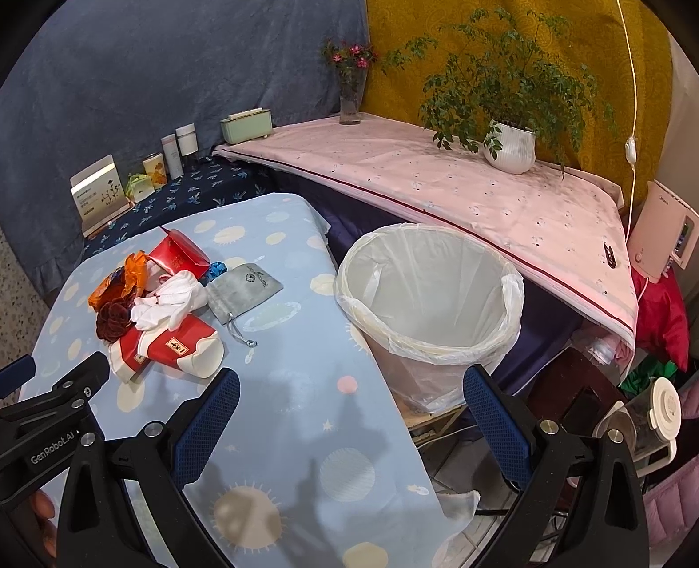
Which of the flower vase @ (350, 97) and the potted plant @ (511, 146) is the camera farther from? the flower vase
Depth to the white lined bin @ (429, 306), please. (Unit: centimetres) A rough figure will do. 52 centimetres
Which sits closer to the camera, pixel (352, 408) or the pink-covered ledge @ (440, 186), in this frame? pixel (352, 408)
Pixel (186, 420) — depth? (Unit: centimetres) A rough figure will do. 7 centimetres
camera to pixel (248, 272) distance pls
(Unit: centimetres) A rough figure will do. 36 centimetres
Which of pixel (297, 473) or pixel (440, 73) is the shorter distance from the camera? pixel (297, 473)
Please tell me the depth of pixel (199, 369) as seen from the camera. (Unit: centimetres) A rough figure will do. 25 centimetres
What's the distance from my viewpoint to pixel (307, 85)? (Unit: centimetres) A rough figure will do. 105 centimetres
